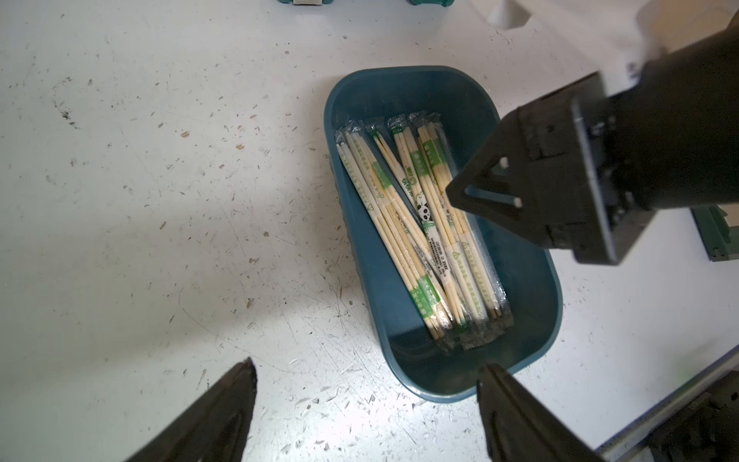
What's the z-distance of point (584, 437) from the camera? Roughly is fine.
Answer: about 266 millimeters
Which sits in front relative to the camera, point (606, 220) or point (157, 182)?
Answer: point (606, 220)
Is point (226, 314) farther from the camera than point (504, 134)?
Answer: yes
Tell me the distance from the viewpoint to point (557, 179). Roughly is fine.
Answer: about 119 millimeters
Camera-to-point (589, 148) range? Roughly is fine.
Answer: about 109 millimeters
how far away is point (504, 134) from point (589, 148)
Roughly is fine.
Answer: about 39 millimeters
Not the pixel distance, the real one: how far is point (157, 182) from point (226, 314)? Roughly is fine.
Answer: about 118 millimeters
